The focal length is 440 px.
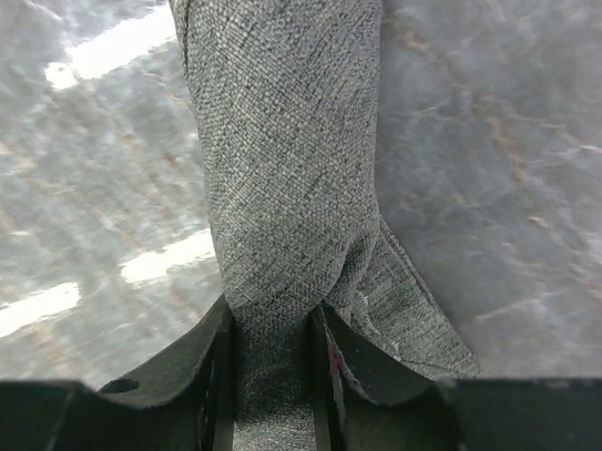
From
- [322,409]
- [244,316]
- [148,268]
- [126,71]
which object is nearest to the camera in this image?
[322,409]

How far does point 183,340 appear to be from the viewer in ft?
0.32

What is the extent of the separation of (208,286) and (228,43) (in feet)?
0.30

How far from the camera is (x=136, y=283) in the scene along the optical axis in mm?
161

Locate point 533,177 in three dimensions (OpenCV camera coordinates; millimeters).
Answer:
(76, -15, 145)

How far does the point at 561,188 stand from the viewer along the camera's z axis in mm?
145

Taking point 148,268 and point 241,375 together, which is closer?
point 241,375

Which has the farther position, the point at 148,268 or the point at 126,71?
the point at 148,268

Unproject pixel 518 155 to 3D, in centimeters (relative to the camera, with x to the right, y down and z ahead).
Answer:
(6.9, -2.2, 14.2)

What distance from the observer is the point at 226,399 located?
0.322ft

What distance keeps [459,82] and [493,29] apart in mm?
17

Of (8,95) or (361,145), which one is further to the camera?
(8,95)

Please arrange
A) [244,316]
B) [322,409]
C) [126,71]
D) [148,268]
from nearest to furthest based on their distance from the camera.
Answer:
[322,409] → [244,316] → [126,71] → [148,268]

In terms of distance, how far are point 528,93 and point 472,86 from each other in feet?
0.06

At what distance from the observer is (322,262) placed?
11.4 cm

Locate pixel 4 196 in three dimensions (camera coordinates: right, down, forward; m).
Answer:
(-0.108, -0.011, 0.152)

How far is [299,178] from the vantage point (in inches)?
4.16

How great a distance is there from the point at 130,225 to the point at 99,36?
0.205ft

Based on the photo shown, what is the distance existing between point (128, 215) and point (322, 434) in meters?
0.10

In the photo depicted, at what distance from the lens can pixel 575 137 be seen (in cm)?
14.0

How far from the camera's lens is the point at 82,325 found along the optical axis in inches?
6.59

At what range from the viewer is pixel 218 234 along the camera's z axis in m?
0.11

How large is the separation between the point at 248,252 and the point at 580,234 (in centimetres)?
11.5
